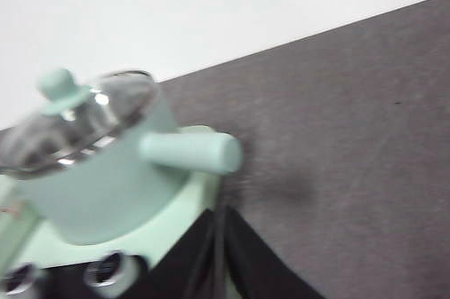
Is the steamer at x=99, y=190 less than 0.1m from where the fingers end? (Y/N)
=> N.
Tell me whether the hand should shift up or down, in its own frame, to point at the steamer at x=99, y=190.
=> Down.
